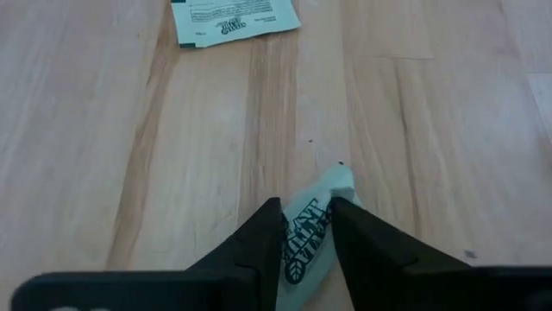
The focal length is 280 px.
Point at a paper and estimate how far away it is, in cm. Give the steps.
Location: (213, 22)
Endpoints: (175, 23), (299, 23)
Apparent size = 299 - 175 = 124 px
Actual size ≈ 4.5 cm
Distance from the camera = focal length · actual size / apparent size = 280 · 4.5 / 124 = 10.2 cm
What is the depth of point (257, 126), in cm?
8.8
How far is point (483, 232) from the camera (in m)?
0.081
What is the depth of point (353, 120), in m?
0.090
